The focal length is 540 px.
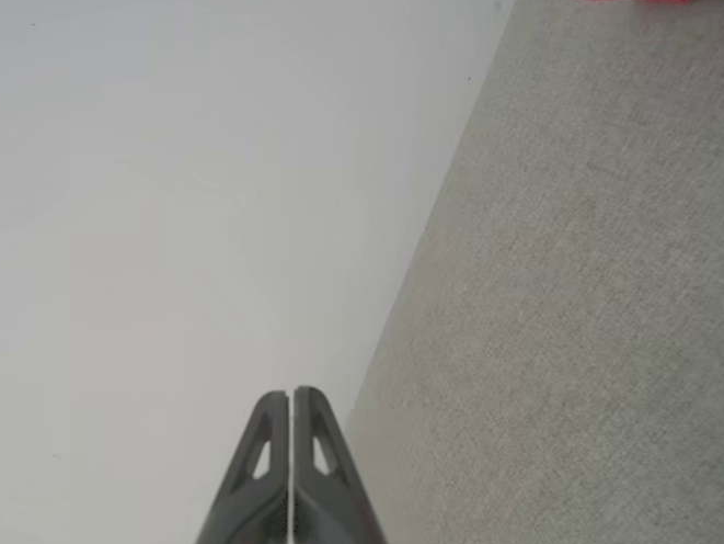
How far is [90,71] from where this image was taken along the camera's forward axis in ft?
1.538

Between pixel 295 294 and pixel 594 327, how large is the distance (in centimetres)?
40.5

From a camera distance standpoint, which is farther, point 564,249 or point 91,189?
point 91,189

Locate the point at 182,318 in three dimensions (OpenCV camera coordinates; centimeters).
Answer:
(-19.3, 5.0, 56.2)

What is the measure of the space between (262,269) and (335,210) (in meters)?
0.099

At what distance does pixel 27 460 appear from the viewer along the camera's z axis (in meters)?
0.577

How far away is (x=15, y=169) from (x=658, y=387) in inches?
20.73

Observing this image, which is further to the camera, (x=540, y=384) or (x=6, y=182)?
(x=6, y=182)

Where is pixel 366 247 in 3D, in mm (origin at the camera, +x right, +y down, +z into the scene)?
(3, -26, 603)

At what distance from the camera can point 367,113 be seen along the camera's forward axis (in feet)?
1.849

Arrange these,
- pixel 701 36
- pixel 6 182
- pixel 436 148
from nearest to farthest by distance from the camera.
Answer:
1. pixel 701 36
2. pixel 6 182
3. pixel 436 148

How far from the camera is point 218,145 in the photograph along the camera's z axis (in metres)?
0.522

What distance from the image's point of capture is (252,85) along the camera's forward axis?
0.526 metres

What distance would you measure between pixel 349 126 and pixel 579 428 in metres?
0.417

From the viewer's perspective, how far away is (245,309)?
579mm

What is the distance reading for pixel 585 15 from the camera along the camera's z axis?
0.282 metres

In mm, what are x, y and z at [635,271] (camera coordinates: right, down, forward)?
(94, 0, 206)

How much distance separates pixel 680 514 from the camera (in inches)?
6.58

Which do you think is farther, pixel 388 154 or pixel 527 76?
pixel 388 154

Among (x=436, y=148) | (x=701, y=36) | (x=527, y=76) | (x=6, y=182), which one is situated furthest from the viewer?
(x=436, y=148)

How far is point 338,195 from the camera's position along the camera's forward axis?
57.4 centimetres

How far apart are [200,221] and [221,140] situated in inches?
3.17

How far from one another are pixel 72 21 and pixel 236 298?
299 millimetres
